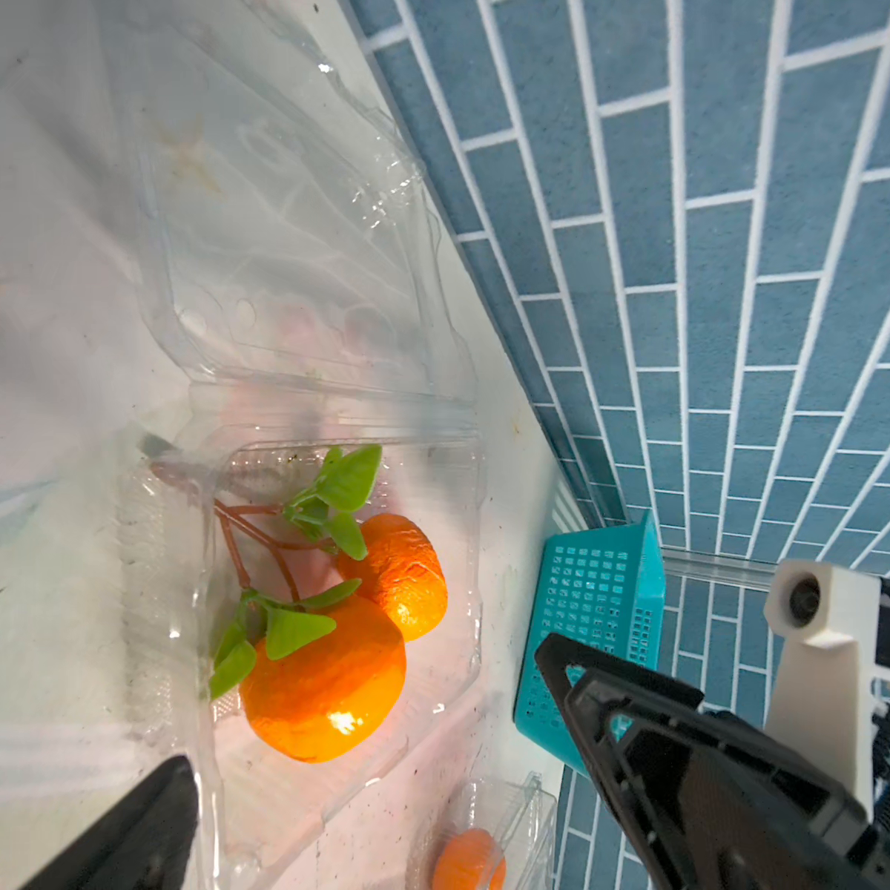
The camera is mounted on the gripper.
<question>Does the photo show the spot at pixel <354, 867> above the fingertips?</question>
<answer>no</answer>
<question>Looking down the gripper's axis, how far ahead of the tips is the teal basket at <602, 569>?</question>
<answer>about 13.6 in</answer>
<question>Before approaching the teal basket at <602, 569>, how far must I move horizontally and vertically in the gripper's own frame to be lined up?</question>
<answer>6.4 in right / 8.6 in down</answer>
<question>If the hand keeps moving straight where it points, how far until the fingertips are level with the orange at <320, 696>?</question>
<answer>about 2.2 in</answer>
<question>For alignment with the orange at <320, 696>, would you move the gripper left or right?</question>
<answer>left</answer>
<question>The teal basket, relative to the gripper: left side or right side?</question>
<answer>right</answer>
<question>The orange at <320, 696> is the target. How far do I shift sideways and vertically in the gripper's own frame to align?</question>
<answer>1.6 in left / 1.9 in down</answer>
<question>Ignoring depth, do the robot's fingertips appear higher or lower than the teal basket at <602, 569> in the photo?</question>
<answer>lower</answer>
